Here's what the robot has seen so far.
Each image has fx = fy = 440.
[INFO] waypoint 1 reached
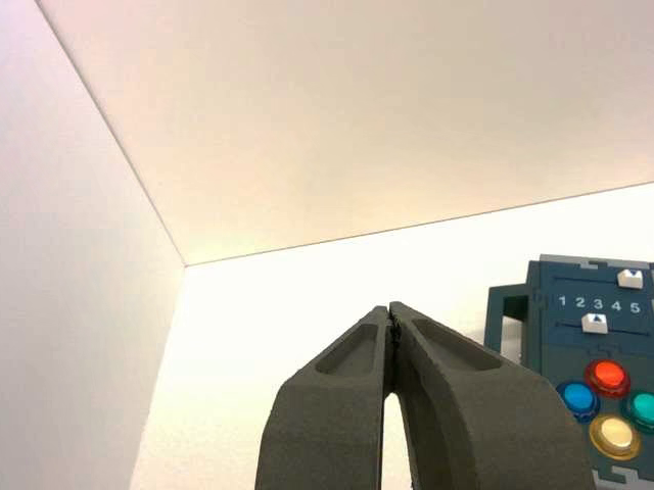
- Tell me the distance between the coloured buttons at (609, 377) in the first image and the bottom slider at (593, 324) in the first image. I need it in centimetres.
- 4.8 cm
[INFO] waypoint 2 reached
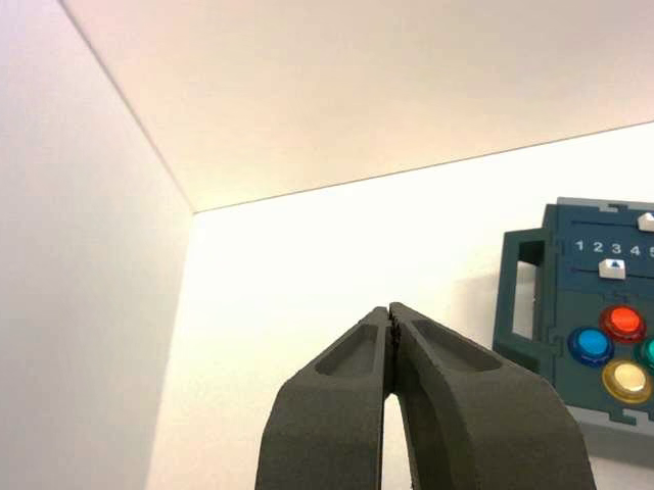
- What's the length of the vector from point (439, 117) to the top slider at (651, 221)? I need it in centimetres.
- 27.4 cm
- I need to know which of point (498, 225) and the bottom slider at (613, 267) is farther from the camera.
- Point (498, 225)
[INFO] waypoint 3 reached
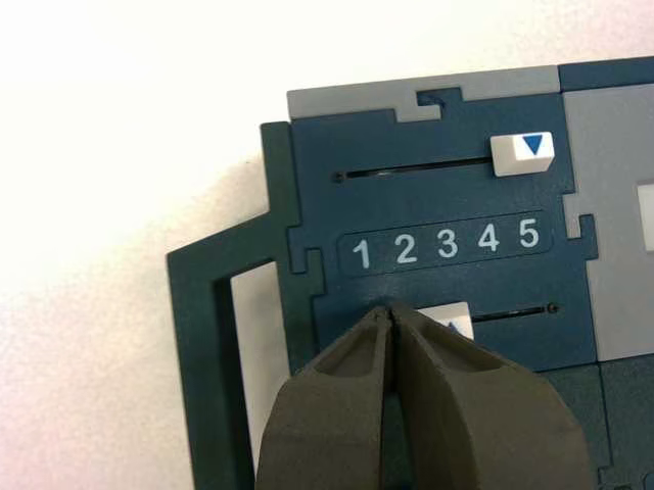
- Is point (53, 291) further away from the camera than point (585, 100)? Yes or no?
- Yes
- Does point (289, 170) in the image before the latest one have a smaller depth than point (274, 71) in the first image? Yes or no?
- No
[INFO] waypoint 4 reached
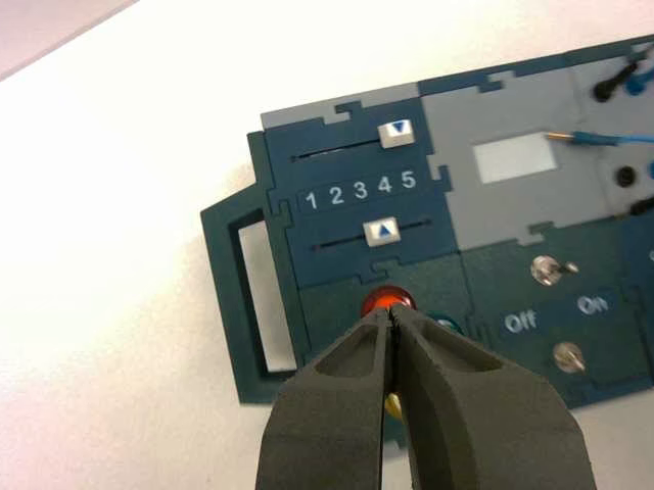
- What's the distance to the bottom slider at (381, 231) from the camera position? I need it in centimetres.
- 26.0 cm
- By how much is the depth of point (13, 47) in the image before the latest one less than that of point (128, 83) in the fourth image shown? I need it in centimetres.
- 12.3 cm
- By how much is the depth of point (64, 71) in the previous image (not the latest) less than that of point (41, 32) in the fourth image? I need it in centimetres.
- 10.9 cm
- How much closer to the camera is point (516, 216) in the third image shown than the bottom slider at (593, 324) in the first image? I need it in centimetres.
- 20.2 cm
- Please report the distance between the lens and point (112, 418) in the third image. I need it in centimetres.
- 23.9 cm
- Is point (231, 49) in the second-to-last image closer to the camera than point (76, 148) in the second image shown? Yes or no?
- Yes
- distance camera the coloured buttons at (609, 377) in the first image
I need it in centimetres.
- 32.4 cm
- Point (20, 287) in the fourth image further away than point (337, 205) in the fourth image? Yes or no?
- Yes
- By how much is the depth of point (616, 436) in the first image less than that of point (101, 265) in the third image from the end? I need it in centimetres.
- 14.9 cm
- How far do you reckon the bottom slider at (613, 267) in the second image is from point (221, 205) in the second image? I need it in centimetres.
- 50.1 cm
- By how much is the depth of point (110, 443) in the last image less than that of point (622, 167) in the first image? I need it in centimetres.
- 23.6 cm
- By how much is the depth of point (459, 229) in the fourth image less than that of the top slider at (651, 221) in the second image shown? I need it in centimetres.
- 10.1 cm
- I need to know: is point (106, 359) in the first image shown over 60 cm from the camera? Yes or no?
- No
